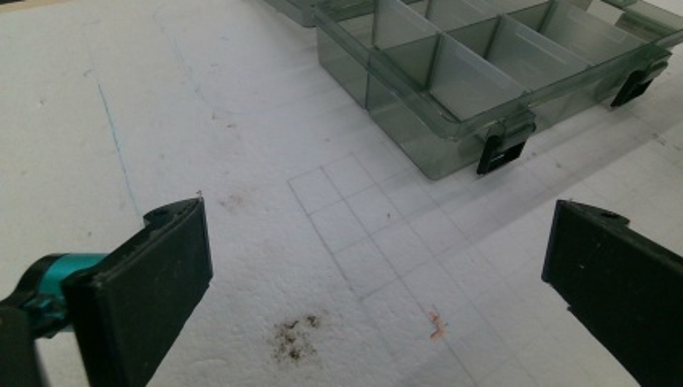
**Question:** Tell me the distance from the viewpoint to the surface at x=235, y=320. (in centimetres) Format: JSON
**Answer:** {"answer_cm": 13.7}

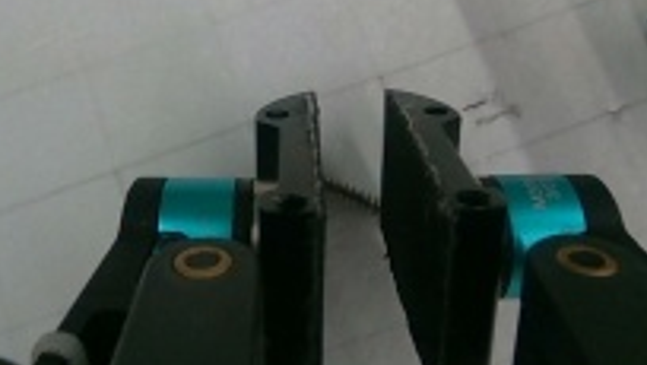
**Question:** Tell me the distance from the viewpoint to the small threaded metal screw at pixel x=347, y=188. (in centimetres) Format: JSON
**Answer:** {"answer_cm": 11.6}

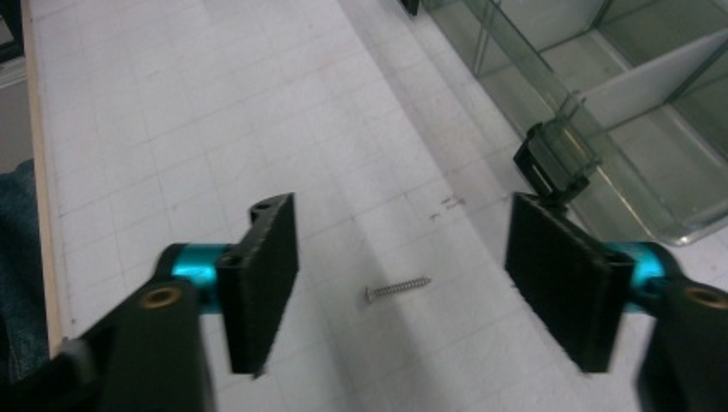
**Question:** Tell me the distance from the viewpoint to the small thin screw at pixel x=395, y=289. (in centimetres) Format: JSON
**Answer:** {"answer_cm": 14.0}

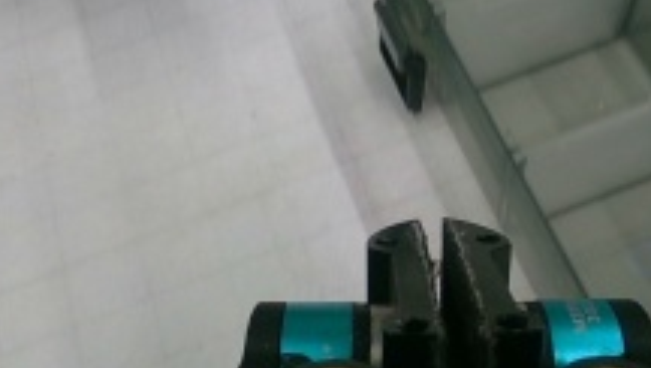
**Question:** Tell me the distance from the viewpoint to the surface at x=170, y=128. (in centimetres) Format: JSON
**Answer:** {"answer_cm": 22.6}

